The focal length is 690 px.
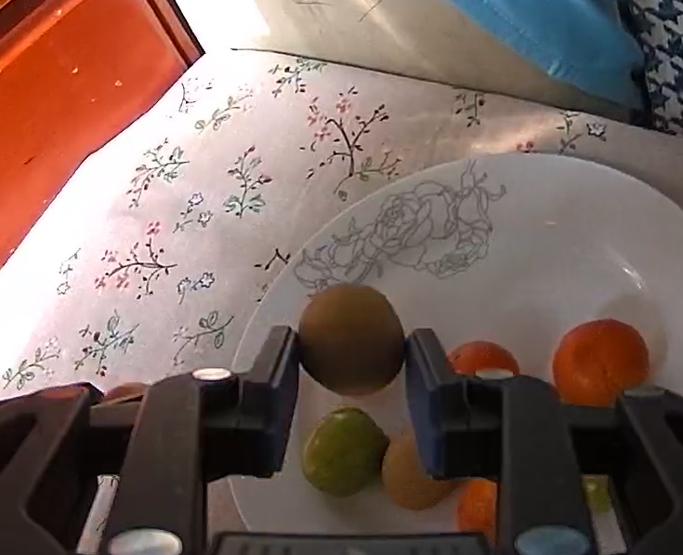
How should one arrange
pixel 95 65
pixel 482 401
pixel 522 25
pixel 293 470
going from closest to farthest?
pixel 482 401 < pixel 293 470 < pixel 522 25 < pixel 95 65

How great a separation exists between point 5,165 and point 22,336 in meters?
0.123

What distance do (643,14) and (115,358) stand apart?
0.340 metres

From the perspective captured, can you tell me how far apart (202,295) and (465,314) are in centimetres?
14.3

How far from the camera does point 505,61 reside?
1.054 ft

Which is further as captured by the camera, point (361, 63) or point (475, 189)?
point (361, 63)

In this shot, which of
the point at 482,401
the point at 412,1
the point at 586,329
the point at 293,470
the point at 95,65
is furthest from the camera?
the point at 95,65

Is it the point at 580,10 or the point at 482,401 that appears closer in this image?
the point at 482,401

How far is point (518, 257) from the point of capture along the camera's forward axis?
0.283 metres

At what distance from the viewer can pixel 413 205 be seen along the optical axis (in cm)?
31.2

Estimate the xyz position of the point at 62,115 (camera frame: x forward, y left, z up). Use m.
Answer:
(0.449, 0.197, 0.109)

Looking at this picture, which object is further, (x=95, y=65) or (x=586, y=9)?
(x=95, y=65)

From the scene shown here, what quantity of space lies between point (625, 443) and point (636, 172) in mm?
225

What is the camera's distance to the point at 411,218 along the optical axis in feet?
1.018

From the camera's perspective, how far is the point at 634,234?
0.258m

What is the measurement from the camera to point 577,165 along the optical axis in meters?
0.283

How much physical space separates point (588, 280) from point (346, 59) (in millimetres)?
221

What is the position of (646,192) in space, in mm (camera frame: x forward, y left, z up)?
(260, -124, 32)

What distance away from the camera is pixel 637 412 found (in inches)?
3.30

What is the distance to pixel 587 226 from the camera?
10.71 inches

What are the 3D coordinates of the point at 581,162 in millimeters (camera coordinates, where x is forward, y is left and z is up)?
(282, -103, 48)

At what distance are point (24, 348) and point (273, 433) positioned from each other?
0.343 meters

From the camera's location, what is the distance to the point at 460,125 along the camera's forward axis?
13.30 inches
